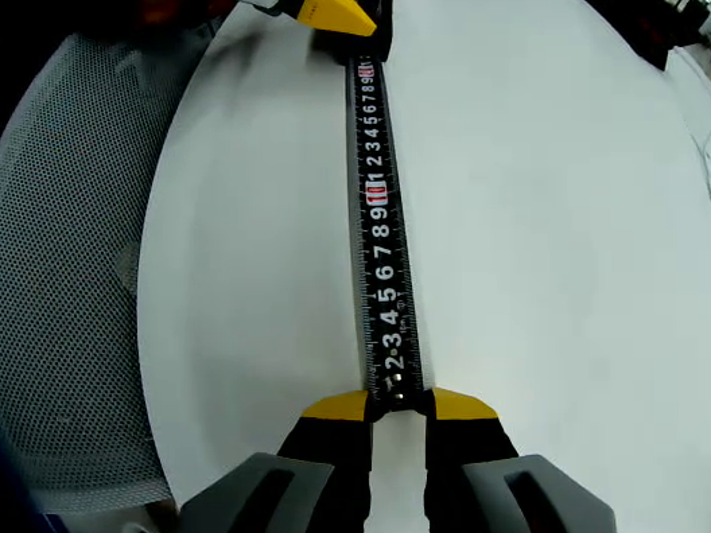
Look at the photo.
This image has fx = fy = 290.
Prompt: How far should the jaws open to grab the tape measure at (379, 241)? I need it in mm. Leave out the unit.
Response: 23

